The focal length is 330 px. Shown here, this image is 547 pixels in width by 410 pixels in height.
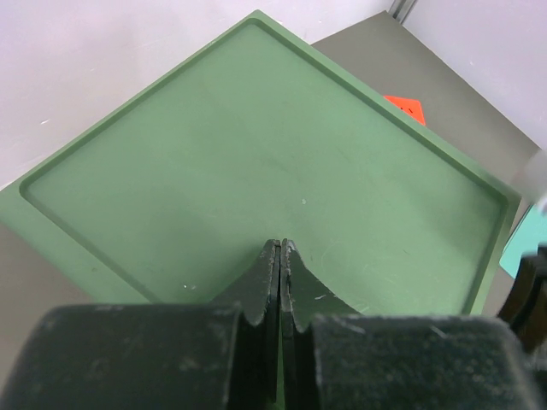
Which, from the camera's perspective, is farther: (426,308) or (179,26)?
(179,26)

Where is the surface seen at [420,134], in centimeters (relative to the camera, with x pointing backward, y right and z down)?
(-19.5, 8.4, -4.2)

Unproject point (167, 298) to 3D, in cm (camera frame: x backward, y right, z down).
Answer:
(-13.6, -4.5, 3.8)

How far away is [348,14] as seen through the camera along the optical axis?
0.535 metres

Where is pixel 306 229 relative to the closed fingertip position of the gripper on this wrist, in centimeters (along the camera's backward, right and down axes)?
(-1.2, 1.3, -0.8)

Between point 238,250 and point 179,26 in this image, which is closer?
point 238,250

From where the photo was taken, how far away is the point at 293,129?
182 mm

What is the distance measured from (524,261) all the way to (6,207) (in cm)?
27.0

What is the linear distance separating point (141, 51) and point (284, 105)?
0.689 ft

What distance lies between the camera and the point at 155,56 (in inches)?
13.22

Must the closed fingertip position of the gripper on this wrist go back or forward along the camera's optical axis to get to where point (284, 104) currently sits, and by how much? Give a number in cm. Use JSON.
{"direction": "forward", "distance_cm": 3.8}

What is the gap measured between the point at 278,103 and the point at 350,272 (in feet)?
0.325

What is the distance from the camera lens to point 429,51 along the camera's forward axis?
1.963 ft

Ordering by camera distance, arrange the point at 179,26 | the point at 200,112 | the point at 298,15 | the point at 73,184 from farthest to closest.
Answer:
the point at 298,15 > the point at 179,26 > the point at 200,112 > the point at 73,184

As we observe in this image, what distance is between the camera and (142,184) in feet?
0.498

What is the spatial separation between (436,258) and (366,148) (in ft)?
0.228

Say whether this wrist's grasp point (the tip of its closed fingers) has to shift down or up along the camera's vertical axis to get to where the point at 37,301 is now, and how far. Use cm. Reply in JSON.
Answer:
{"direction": "down", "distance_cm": 6.8}

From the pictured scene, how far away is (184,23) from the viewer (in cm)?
32.7

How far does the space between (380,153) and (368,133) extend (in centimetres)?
1.4

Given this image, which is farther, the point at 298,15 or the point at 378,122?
the point at 298,15

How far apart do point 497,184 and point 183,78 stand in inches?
7.44

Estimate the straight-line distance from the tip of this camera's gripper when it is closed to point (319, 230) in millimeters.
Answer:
24

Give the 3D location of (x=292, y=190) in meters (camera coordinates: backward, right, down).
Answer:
(-0.167, 0.007, -0.007)

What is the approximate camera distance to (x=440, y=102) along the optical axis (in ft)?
1.792

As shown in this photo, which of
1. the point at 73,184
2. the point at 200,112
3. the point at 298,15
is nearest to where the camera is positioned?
the point at 73,184

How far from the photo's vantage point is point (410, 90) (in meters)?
0.540

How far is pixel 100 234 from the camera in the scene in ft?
0.458
